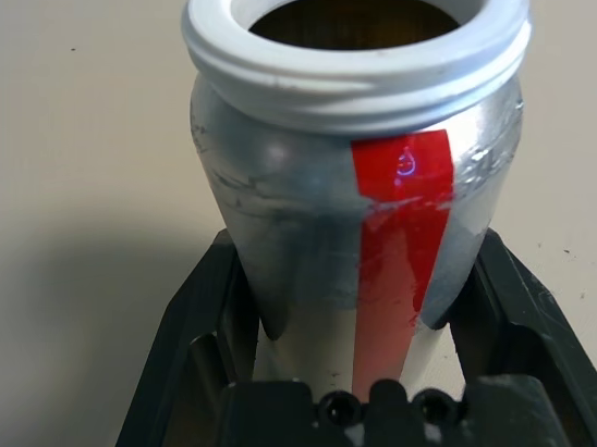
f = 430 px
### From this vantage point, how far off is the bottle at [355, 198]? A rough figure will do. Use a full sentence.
The distance from the camera to the bottle at [355, 198] is 2 inches.

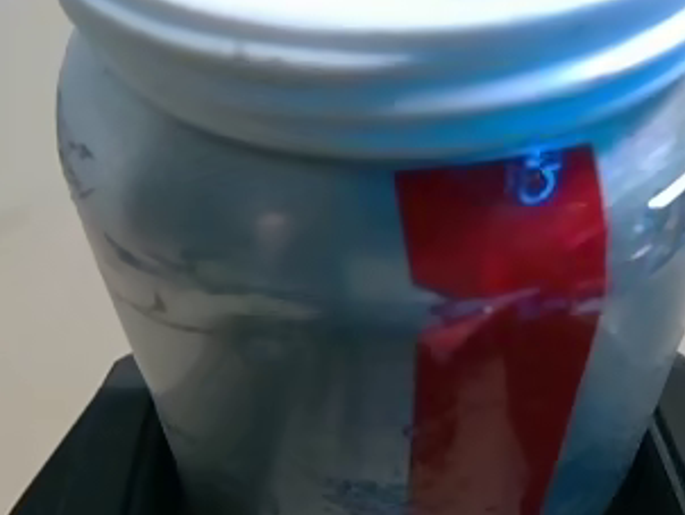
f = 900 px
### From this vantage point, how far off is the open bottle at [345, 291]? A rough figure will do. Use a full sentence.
The distance from the camera to the open bottle at [345, 291] is 2 inches.

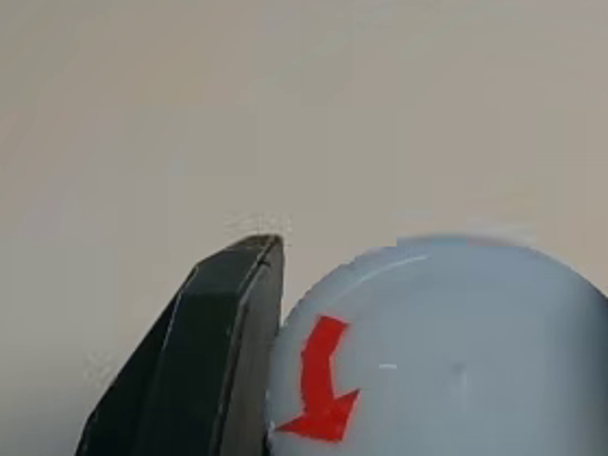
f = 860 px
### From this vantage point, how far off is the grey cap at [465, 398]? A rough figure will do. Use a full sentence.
The distance from the camera to the grey cap at [465, 398] is 4 inches.

